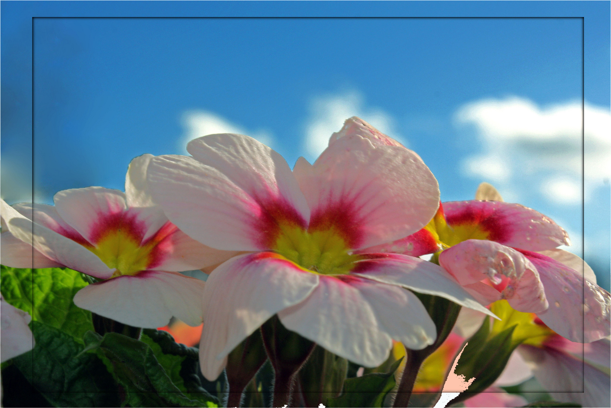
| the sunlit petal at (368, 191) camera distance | 74 millimetres |
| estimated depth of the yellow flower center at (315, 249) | 79 millimetres |
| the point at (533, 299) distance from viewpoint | 68 millimetres |
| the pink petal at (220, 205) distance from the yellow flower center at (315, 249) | 15 millimetres |
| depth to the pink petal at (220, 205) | 69 millimetres |
